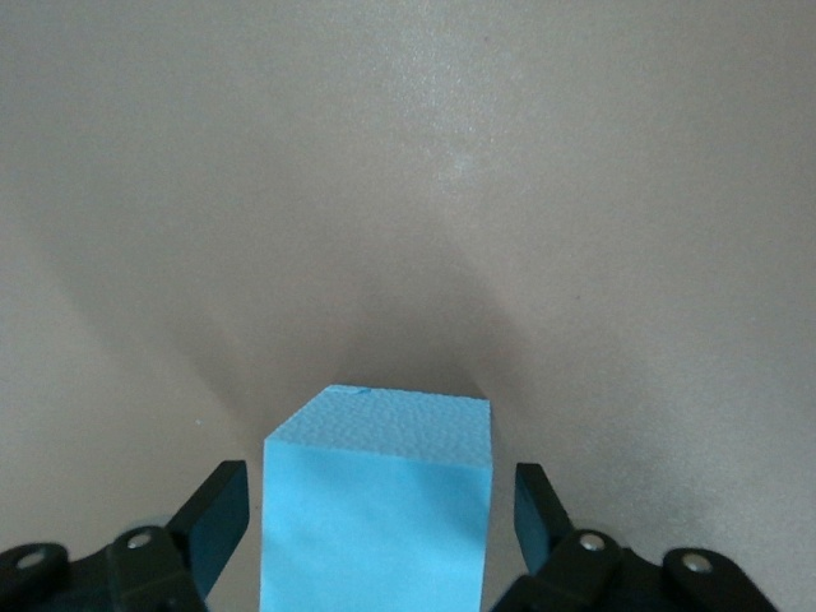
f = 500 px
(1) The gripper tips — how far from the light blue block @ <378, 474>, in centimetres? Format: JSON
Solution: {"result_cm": 4.5}
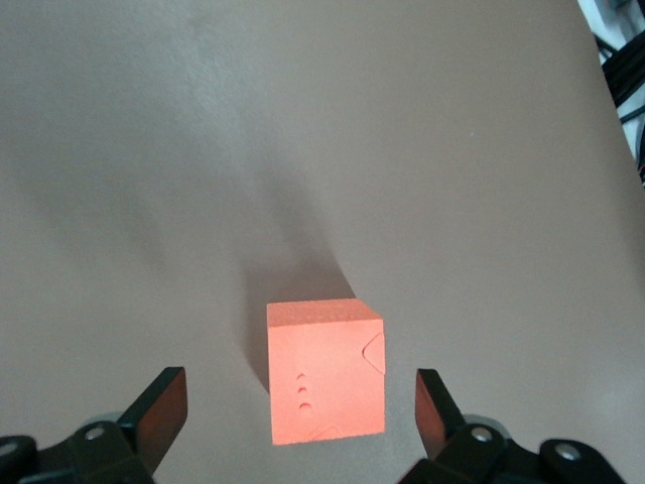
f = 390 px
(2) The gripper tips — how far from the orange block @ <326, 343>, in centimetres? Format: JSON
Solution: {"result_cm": 3.9}
